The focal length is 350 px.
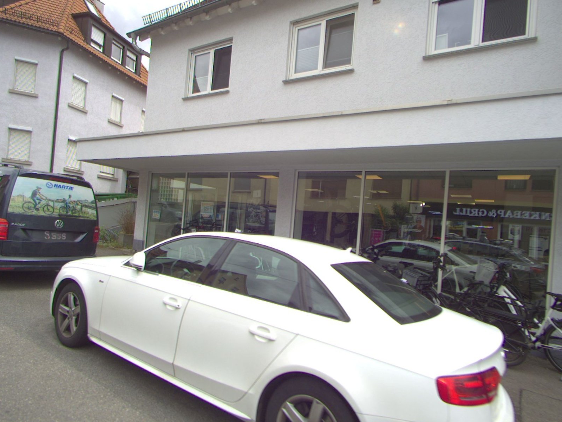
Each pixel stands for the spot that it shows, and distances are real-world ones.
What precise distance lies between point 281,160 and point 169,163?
3156mm

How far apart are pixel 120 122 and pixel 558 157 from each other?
2037 centimetres

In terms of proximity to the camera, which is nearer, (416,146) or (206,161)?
(416,146)

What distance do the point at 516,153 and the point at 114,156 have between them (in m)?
7.95

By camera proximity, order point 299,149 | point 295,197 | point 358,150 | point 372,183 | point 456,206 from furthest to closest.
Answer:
point 456,206 → point 372,183 → point 295,197 → point 299,149 → point 358,150

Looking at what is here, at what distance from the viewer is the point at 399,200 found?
1424cm

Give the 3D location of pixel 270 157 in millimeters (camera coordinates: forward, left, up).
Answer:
(6578, 198, 967)

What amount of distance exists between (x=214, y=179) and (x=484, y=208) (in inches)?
433

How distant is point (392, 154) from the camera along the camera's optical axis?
5.51 metres

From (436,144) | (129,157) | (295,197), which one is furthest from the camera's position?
(129,157)

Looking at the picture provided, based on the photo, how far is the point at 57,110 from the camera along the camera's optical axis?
16.1 metres

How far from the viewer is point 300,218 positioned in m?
7.49

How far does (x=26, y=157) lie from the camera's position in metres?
15.7

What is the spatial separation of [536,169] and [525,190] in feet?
14.6

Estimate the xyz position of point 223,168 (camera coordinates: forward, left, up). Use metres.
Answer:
(8.29, 1.36, 0.97)

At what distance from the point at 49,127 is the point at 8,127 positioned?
5.11 ft

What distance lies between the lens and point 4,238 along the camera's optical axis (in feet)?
16.5

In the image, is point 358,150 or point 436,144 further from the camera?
point 358,150

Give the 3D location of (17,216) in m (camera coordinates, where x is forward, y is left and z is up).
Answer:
(5.12, 3.91, -0.08)

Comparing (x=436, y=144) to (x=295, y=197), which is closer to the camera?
(x=436, y=144)

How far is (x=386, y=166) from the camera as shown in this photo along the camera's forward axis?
6.30m

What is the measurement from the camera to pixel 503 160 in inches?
206

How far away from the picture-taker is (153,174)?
32.2 ft
